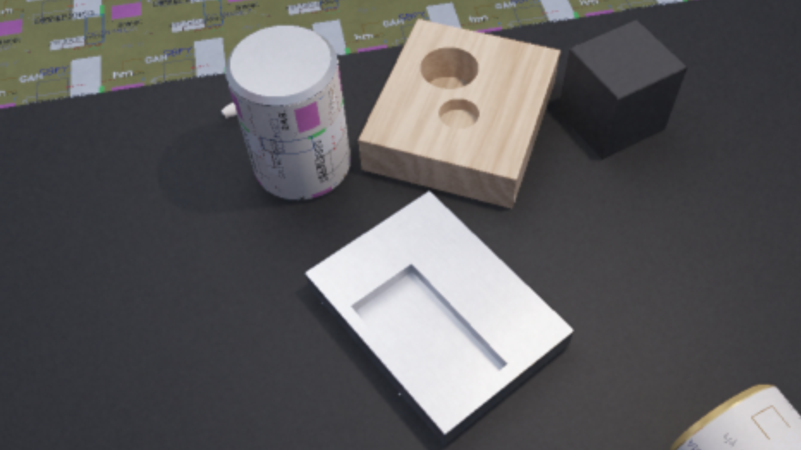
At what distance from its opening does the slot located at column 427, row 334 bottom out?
1.1 centimetres

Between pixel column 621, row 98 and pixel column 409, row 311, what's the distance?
21.2 centimetres

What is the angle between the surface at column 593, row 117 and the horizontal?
90 deg

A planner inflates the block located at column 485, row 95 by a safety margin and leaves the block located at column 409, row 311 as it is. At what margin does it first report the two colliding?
1.8 centimetres

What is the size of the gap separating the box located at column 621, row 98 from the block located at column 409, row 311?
13.2 centimetres

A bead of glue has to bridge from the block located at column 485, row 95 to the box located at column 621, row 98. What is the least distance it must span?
1.0 centimetres

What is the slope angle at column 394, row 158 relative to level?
89 deg

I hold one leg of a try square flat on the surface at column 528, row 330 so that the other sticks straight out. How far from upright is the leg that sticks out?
0 deg

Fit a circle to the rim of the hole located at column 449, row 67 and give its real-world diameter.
4.6 centimetres

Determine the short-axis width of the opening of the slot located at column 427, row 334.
5.3 centimetres

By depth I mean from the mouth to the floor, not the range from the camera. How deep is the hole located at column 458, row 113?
1.3 centimetres

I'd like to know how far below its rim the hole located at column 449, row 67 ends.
3.3 centimetres

